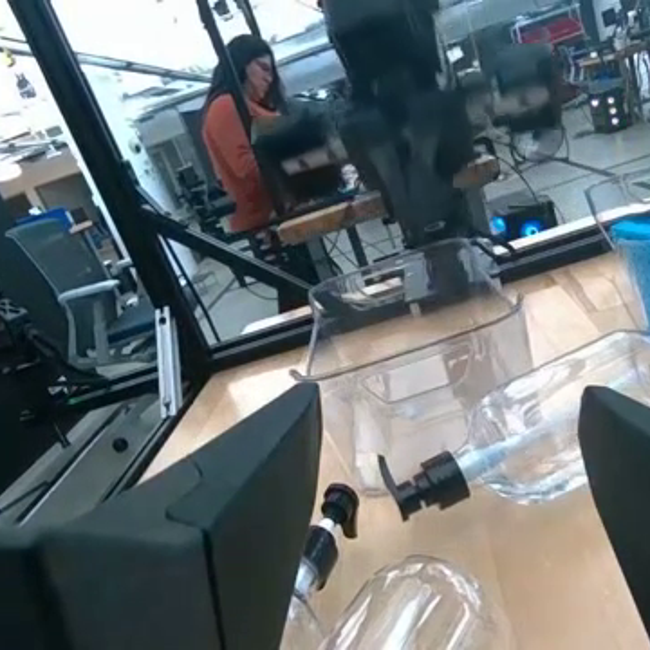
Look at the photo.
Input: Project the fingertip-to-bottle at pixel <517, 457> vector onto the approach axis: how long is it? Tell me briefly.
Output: 20.8 centimeters ahead.
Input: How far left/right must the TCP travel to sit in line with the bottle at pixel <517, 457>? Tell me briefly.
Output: About 6.4 centimeters right.
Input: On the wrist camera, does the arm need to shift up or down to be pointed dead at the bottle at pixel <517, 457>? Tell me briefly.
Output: Down, in its own frame.
